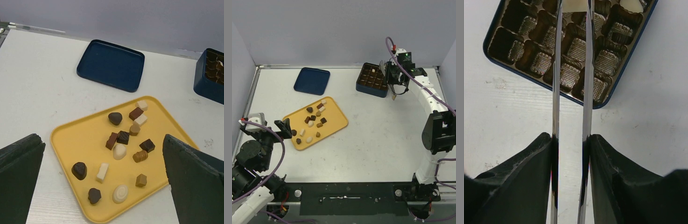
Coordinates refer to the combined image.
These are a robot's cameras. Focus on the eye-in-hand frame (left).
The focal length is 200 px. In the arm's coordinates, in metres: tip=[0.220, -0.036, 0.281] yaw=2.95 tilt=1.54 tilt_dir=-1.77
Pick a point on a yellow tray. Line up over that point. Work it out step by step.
Yellow tray: pixel (74, 140)
Going straight down, the gripper lands at: (76, 214)
Error right in the picture: about -0.020 m
Error up in the picture: about 0.151 m
Picture right, in the arm's axes = (cos(yaw), sin(yaw)) = (cos(2.95), sin(2.95)) = (-0.982, 0.190)
Picture up, in the arm's axes = (-sin(yaw), cos(yaw)) = (-0.190, -0.982)
Move = error right * picture right + error up * picture up = -0.020 * (-0.982, 0.190) + 0.151 * (-0.190, -0.982) = (-0.009, -0.152) m
Goal = tip + move = (0.220, -0.036) + (-0.009, -0.152) = (0.211, -0.188) m
Distance to move = sqrt((-0.009)^2 + (-0.152)^2) = 0.152 m
Lined up to begin with (within 0.02 m)? 0.152 >= 0.02, so no
